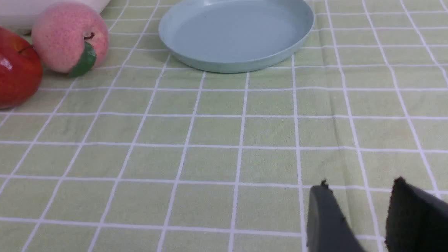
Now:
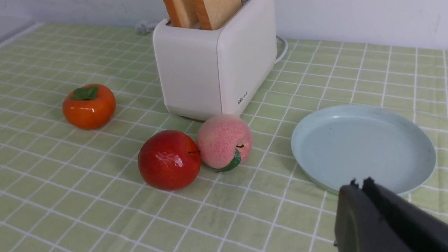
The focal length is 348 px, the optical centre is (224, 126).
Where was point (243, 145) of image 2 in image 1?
[93, 34]
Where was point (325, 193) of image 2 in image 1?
[204, 74]
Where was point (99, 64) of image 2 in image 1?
out of view
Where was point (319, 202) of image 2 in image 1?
[198, 83]
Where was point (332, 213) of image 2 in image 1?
[213, 90]
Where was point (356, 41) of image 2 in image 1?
out of view
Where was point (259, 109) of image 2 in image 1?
[123, 12]
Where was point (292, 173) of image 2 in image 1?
[165, 63]
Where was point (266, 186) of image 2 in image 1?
[135, 80]
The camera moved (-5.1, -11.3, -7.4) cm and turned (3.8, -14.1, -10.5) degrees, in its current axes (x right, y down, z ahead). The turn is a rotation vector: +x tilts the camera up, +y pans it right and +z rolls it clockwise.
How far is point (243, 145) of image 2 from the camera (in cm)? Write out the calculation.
Same point in image 1: (93, 34)
Lens distortion: small
Without the rotation = (93, 34) rotated by (-3.8, 14.1, 10.5) degrees = (200, 49)
Parallax in y = 49 - 145 = -96 px
Pixels from centre = 49 - 126 = -77 px
Depth = (focal length × move down - pixels from centre × move ahead) / parallax = (348 × (-11.3) - (-77) × (-7.4)) / (-96) = (-3932.4 - 569.8) / (-96) = -4502.2 / (-96) = 46.9 cm
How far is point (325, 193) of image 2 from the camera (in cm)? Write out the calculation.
Same point in image 1: (204, 74)
Lens distortion: small
Without the rotation = (204, 74) rotated by (-3.8, 14.1, 10.5) degrees = (298, 102)
Parallax in y = 102 - 193 = -91 px
Pixels from centre = 102 - 126 = -24 px
Depth = (focal length × move down - pixels from centre × move ahead) / parallax = (348 × (-11.3) - (-24) × (-7.4)) / (-91) = (-3932.4 - 177.6) / (-91) = -4110 / (-91) = 45.2 cm
